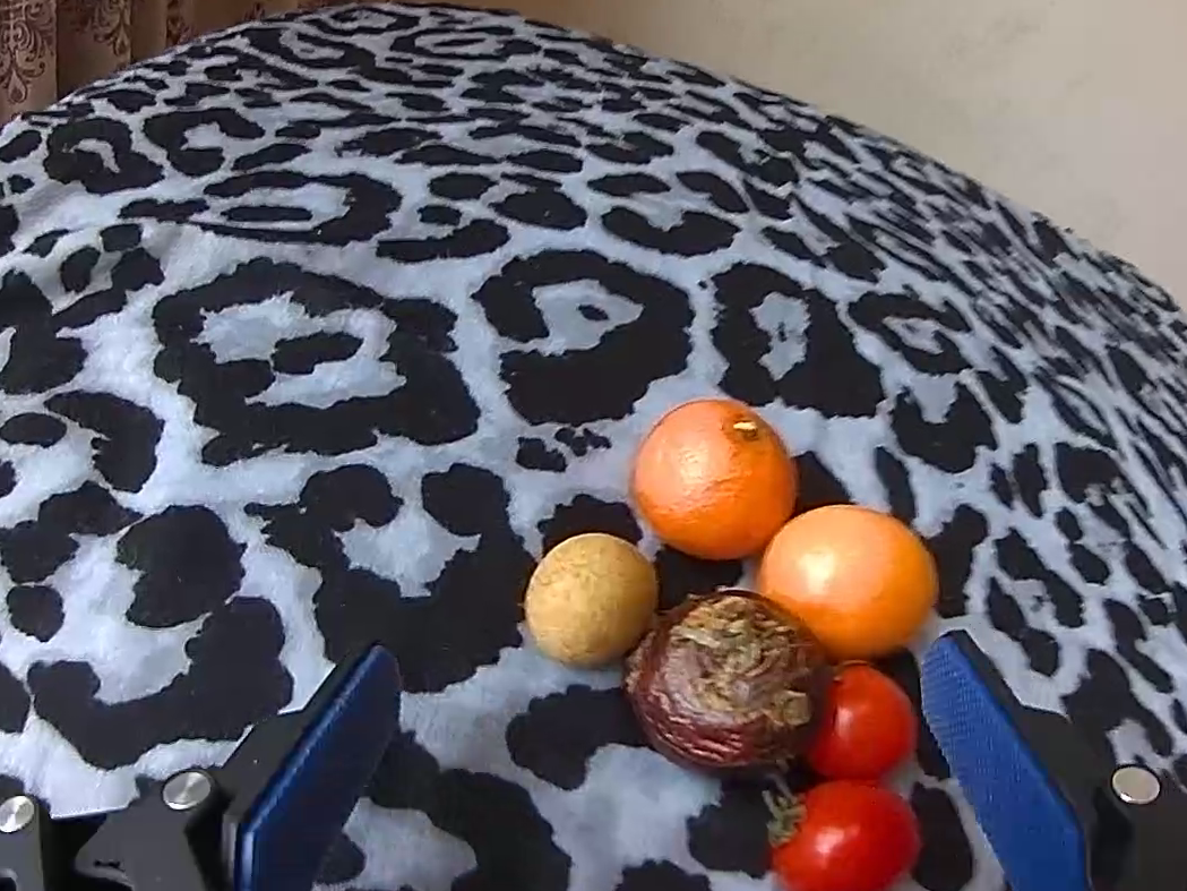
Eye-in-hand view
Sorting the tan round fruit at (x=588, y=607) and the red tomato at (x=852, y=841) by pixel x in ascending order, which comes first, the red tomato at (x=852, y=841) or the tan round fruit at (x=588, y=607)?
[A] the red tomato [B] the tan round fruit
B
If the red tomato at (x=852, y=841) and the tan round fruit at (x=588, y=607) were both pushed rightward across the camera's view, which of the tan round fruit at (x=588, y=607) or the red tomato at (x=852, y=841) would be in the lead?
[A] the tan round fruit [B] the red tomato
B
